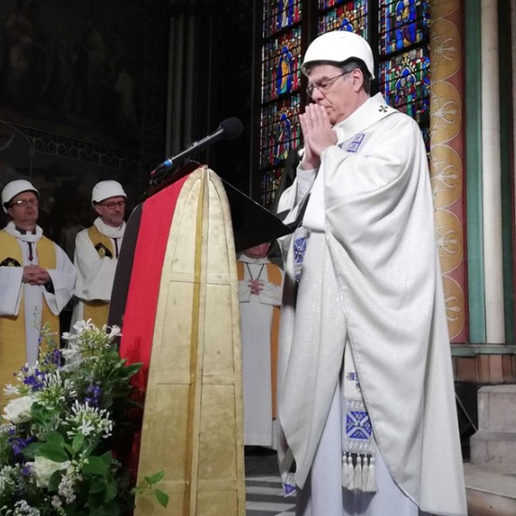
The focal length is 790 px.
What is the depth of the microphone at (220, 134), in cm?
243.9
